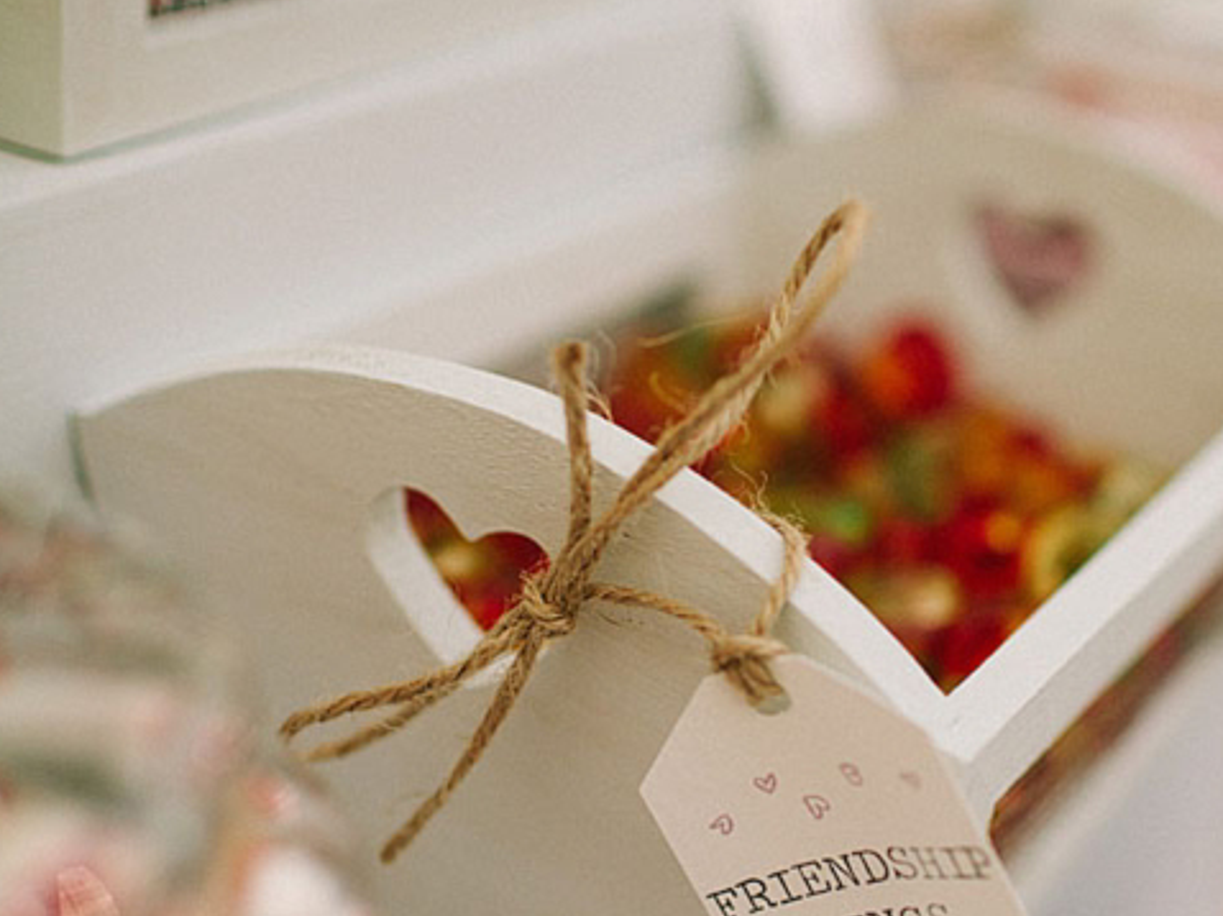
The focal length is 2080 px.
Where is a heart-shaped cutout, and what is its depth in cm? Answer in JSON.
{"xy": [472, 559], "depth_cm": 46.1}
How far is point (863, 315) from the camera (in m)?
0.666
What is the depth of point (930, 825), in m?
0.333
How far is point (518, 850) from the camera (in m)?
0.405
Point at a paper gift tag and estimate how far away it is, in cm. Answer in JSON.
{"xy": [843, 871], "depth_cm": 34.2}
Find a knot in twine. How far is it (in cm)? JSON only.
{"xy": [594, 533], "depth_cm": 35.0}
